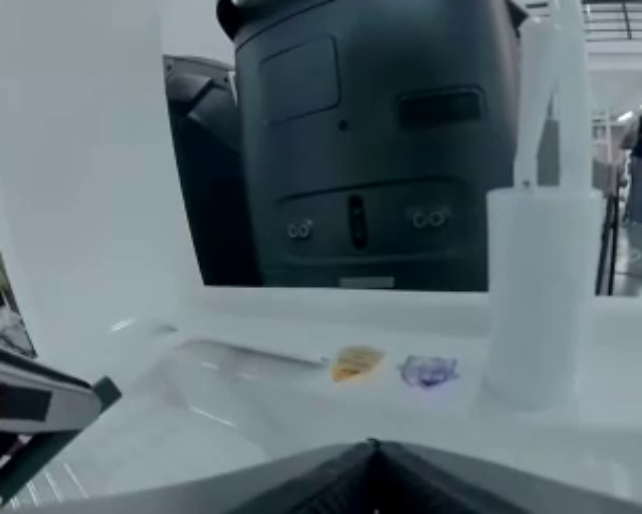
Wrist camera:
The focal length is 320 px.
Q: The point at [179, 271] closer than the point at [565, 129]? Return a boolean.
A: false
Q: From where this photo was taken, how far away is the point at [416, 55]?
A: 41 centimetres
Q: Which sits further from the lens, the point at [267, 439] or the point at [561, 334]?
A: the point at [267, 439]
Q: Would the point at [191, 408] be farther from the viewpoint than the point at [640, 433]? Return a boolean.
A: true
